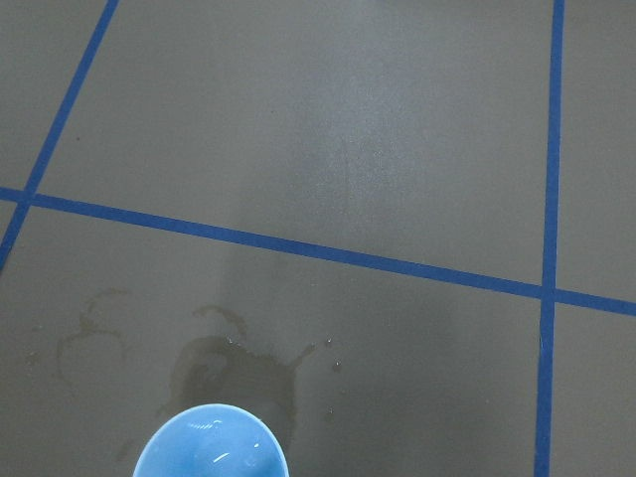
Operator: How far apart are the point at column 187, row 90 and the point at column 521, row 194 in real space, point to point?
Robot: Roughly 0.283 metres in a straight line.
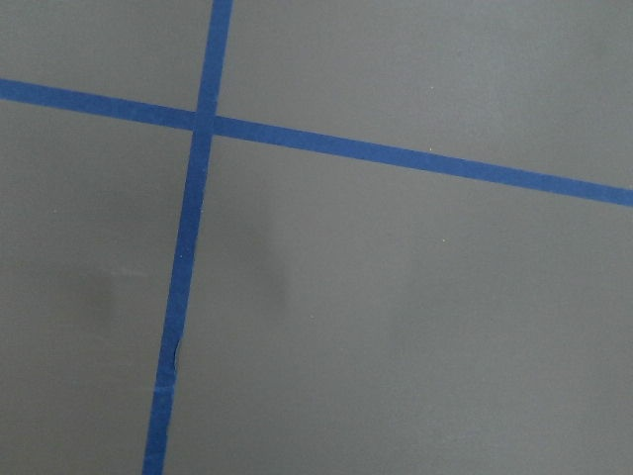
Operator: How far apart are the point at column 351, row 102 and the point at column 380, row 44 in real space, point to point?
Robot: Roughly 0.038 metres in a straight line.
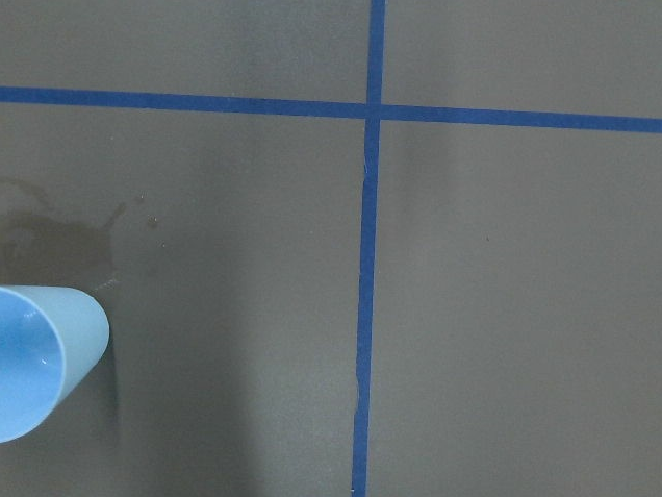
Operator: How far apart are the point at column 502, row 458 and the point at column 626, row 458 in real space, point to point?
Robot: Roughly 0.093 metres in a straight line.
